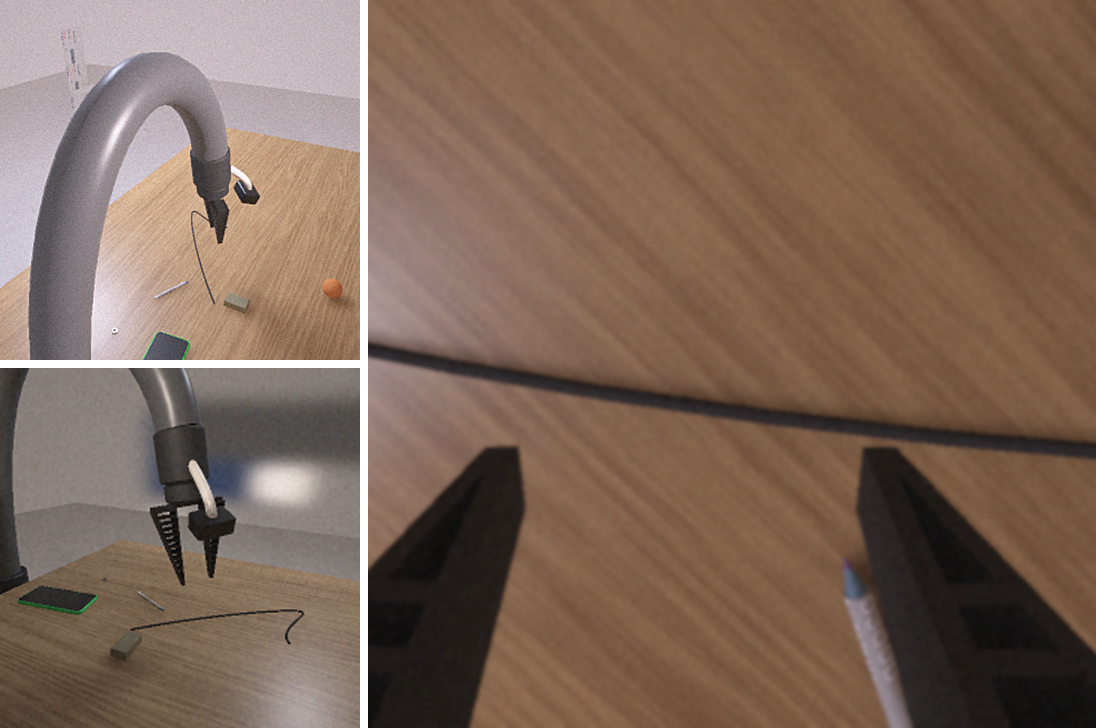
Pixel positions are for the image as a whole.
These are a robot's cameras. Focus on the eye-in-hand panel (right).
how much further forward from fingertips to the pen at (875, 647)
7.0 cm
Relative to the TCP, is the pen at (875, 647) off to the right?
yes
